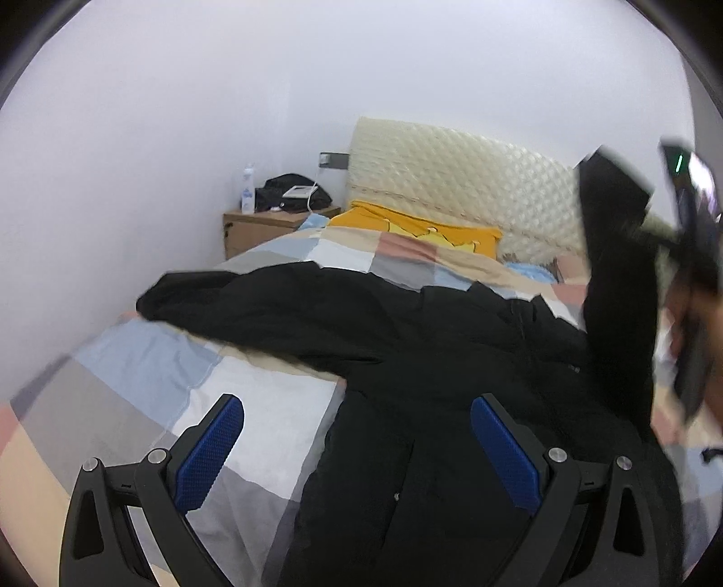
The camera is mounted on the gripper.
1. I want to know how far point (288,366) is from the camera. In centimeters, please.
About 38.4 centimeters from the camera.
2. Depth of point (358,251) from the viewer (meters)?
Roughly 0.824 meters.
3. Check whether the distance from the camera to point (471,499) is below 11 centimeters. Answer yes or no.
No
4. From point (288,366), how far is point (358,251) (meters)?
Straight line: 0.524 meters.
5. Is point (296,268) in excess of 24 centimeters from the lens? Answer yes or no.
Yes
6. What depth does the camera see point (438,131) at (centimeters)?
About 95.4 centimeters from the camera.
